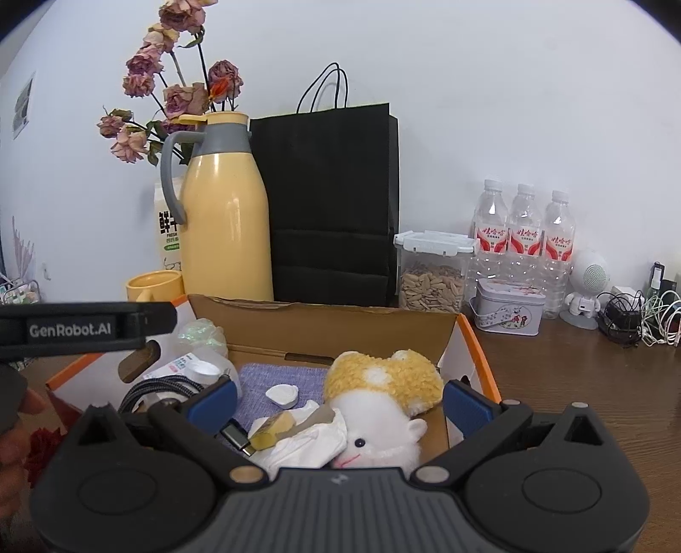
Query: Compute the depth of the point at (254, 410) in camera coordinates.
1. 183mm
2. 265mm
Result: 2
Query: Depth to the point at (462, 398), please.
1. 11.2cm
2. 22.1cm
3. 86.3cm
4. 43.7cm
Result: 1
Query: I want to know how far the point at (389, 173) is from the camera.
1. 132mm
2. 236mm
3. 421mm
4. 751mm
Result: 3
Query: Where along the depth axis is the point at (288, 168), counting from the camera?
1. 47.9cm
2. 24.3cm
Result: 1
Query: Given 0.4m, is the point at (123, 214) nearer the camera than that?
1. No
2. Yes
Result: 1
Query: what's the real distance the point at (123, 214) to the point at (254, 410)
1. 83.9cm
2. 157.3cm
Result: 1
